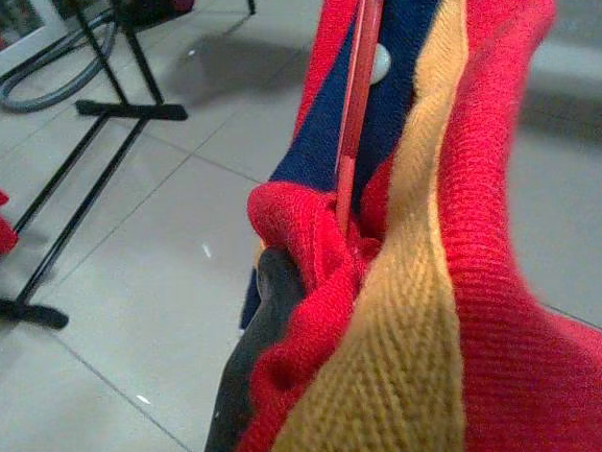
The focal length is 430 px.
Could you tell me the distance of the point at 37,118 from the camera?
1243 mm

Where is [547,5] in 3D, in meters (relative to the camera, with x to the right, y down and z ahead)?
(0.049, -0.044, 0.084)

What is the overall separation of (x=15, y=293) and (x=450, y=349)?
1076 millimetres

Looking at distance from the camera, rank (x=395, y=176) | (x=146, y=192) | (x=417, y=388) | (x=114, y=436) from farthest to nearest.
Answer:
(x=146, y=192) → (x=114, y=436) → (x=395, y=176) → (x=417, y=388)

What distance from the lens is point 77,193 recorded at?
1.06 metres

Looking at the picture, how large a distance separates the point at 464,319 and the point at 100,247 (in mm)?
1022

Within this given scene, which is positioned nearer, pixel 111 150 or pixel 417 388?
pixel 417 388

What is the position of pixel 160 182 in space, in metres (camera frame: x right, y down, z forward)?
(-0.352, -0.108, 1.049)

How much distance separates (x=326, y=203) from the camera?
3.11 inches

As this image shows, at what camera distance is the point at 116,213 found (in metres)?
1.01

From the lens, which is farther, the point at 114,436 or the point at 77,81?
the point at 77,81

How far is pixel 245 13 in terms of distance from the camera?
1.46 m

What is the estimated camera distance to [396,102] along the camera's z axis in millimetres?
86

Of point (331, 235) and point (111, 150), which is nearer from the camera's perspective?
point (331, 235)

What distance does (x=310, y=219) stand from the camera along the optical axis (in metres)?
0.07

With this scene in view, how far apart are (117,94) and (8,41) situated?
1.550 feet

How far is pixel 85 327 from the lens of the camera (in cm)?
84.7

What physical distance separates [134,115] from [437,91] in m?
1.25

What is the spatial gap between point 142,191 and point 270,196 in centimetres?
102.9

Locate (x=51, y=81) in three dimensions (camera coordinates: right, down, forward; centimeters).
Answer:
(-80.3, -46.3, 133.9)

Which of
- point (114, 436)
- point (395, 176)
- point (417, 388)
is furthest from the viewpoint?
point (114, 436)

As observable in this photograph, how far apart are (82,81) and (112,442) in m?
1.07

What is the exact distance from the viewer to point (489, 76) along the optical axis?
0.221 ft
